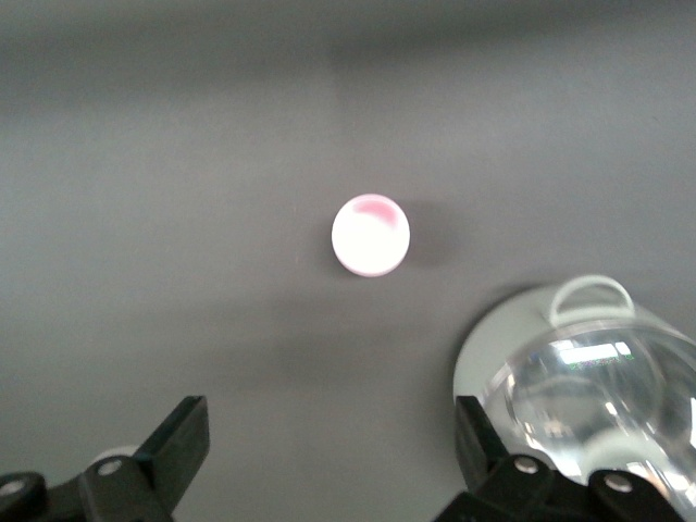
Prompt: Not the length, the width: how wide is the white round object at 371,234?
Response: 7.9cm

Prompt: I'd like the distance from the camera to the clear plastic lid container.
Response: 46.3cm

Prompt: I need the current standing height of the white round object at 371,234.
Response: 6.8cm

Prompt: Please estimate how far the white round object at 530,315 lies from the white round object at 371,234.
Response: 17.9cm

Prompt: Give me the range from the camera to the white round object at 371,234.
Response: 44.9cm

